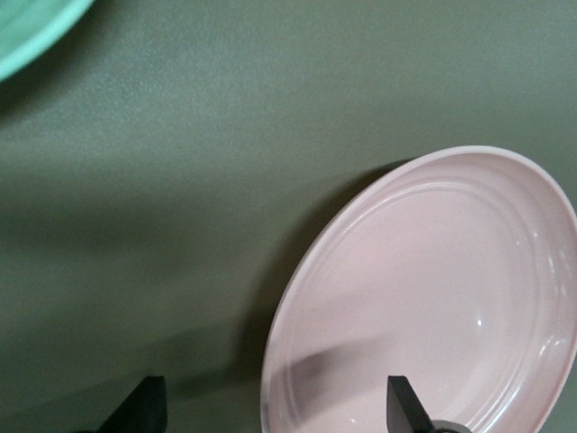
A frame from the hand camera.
Prompt: Would the pink plate at <446, 280> have to move leftward in the picture to reach its centre?
Response: yes

Prompt: If the pink plate at <446, 280> were pushed directly toward the centre of the photo, which way would it move in the image, left or right?
Response: left

